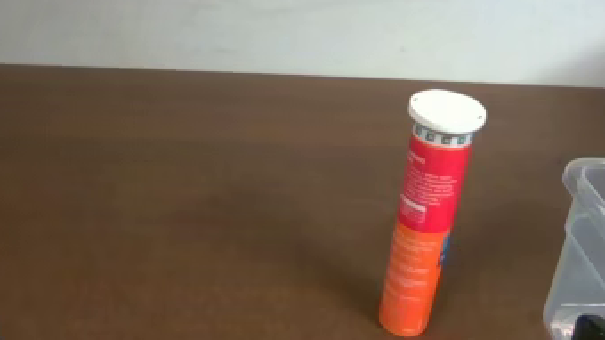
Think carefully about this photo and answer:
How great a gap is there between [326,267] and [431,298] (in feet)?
0.252

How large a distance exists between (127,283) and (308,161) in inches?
7.37

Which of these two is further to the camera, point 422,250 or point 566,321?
point 566,321

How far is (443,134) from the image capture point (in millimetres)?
252

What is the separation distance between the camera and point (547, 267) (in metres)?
0.382

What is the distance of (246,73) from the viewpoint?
622mm

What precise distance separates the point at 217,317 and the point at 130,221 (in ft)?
0.356

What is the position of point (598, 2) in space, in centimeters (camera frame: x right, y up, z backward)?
(30.8, 17.4, -59.5)

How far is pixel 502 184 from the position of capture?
18.35 inches

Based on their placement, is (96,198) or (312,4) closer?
(96,198)

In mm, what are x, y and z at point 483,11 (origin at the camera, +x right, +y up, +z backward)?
(188, 165, -597)

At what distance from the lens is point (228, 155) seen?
1.563 ft

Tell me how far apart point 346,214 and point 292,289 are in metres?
0.086

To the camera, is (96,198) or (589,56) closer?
(96,198)

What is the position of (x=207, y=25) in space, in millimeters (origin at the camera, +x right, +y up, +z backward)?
(-99, 150, -596)

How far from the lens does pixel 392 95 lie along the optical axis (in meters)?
0.597

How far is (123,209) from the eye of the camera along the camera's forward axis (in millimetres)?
407

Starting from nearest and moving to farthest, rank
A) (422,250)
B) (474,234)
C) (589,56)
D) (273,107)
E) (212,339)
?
(422,250) → (212,339) → (474,234) → (273,107) → (589,56)

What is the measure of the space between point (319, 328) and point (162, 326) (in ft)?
0.284

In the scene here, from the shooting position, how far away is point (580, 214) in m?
0.285

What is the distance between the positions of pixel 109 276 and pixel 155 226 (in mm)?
53

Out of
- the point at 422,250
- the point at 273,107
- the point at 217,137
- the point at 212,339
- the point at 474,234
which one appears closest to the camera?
the point at 422,250

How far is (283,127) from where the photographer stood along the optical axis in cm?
52.4
